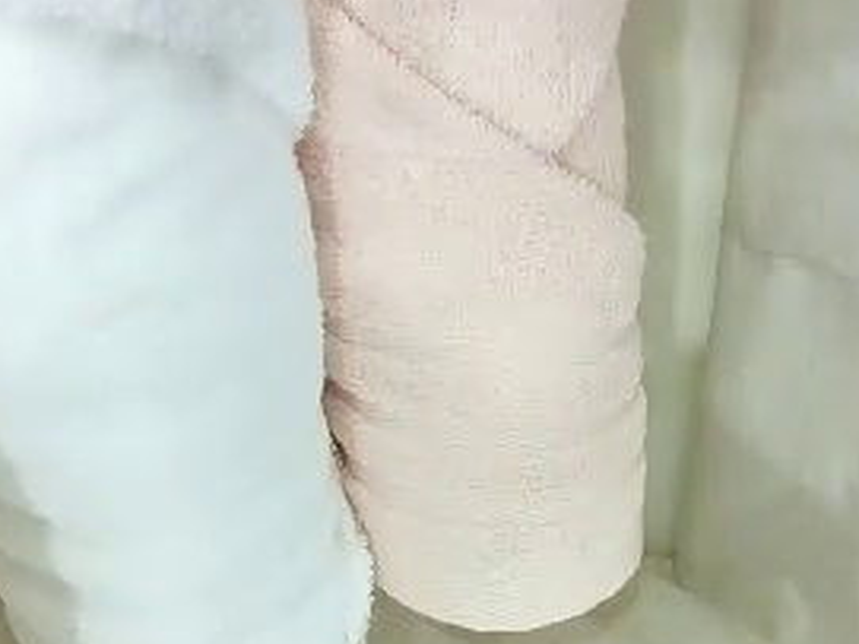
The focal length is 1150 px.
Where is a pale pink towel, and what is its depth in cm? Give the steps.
Position in the image: (461, 207)
Endpoints: (305, 167), (621, 117)
Apparent span = √((621 - 305)² + (167 - 117)²) = 320 px
Real span ≈ 6.2 cm
Depth = focal length · real span / apparent span = 1150 · 6.2 / 320 = 22.3 cm
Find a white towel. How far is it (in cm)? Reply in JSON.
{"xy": [99, 366], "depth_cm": 18.1}
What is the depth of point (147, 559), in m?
0.21
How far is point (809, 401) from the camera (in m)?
0.30
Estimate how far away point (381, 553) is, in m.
0.27
